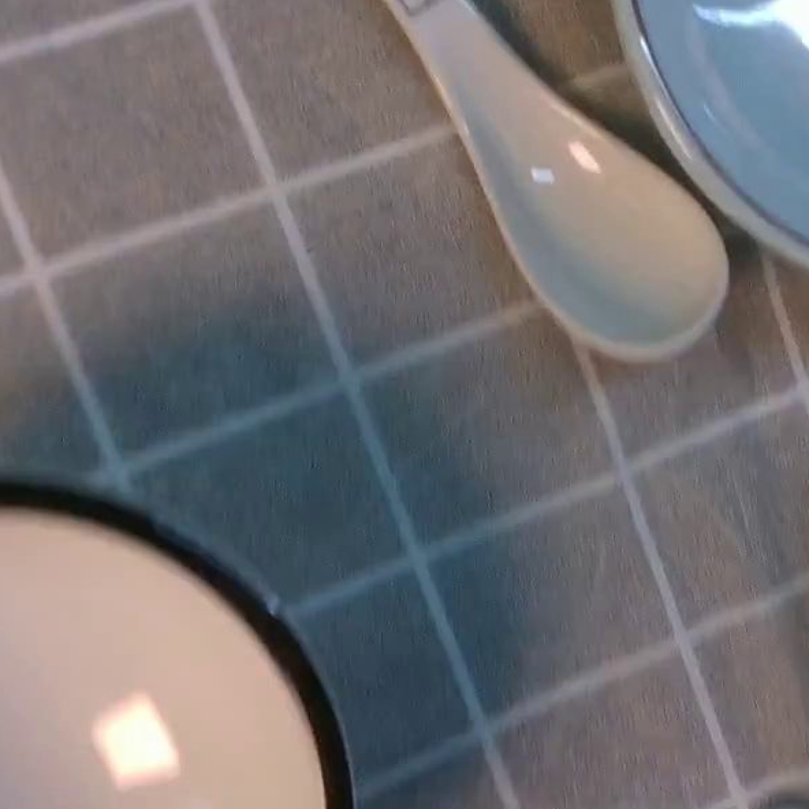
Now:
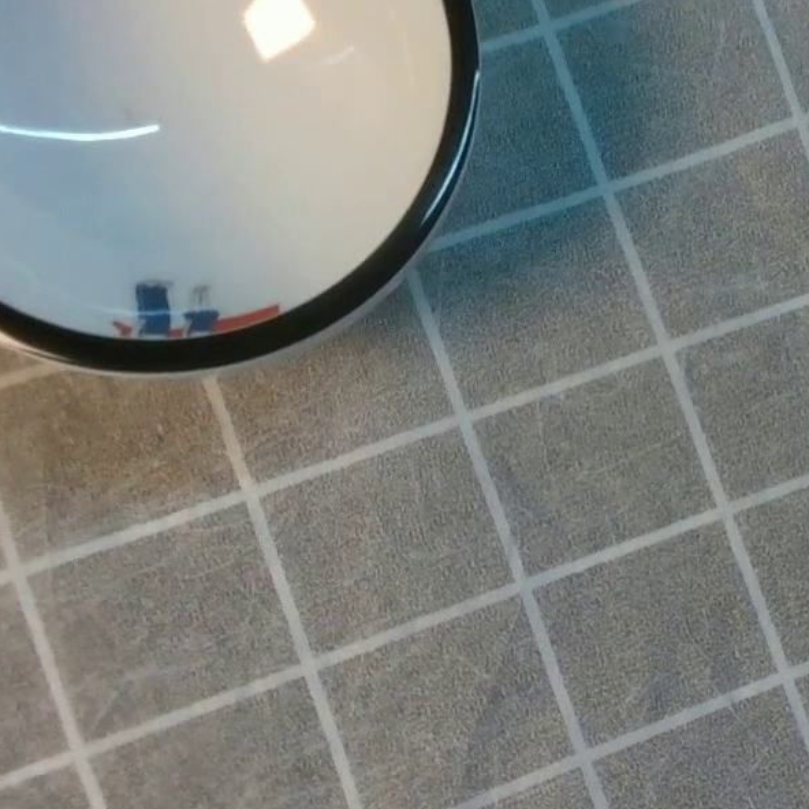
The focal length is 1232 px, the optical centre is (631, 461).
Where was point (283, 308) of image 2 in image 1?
out of view
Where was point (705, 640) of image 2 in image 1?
out of view
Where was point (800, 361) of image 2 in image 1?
out of view
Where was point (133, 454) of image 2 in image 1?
out of view
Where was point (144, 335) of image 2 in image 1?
out of view
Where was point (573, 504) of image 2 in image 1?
out of view
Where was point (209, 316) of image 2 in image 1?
out of view
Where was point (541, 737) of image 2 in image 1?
out of view
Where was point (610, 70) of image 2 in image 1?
[484, 604]
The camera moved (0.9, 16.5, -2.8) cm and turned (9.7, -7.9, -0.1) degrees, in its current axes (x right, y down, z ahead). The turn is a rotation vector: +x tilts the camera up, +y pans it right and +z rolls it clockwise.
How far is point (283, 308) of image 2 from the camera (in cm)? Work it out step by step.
Same point in image 1: out of view, so can't triangulate
Depth by eye ≈ 22.2 cm
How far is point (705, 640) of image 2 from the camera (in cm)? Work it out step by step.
Same point in image 1: out of view, so can't triangulate
Depth by eye ≈ 27.4 cm
